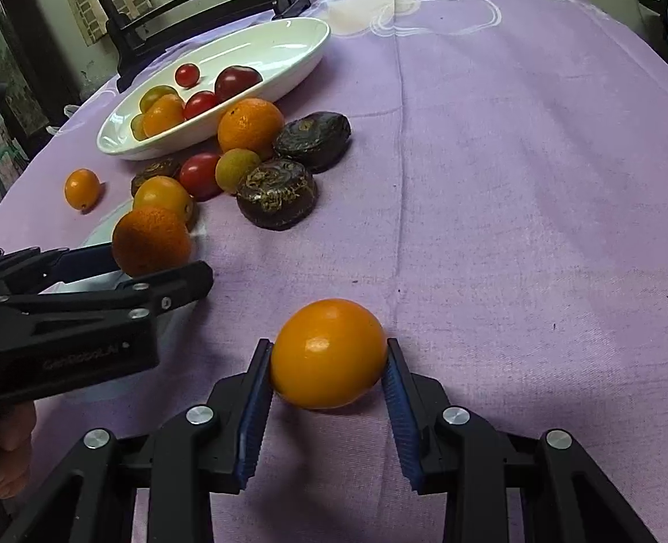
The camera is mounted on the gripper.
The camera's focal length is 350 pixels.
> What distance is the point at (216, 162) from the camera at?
That's 20.5 centimetres.
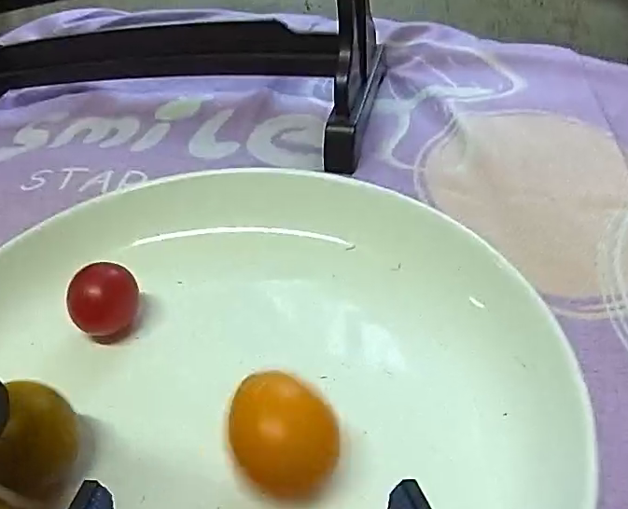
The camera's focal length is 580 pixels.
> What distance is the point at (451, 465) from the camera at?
That's 17.7 centimetres.
